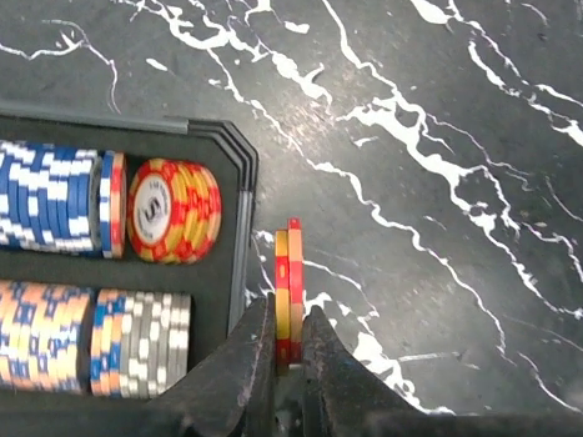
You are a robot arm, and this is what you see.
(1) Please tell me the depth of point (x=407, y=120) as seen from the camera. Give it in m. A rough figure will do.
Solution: 0.27 meters
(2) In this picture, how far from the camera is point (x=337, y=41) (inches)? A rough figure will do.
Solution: 10 inches
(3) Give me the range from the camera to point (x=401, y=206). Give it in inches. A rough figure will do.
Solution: 10 inches
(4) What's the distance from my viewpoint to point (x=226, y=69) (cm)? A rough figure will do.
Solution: 26 centimeters
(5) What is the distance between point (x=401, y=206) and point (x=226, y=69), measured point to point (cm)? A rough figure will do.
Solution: 11 centimeters
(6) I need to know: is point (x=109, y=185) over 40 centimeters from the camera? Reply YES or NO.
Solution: NO
